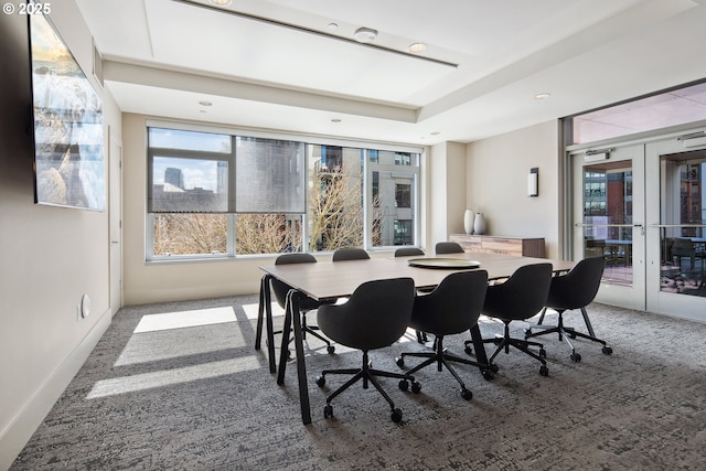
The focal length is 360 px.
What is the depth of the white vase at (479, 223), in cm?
643.4
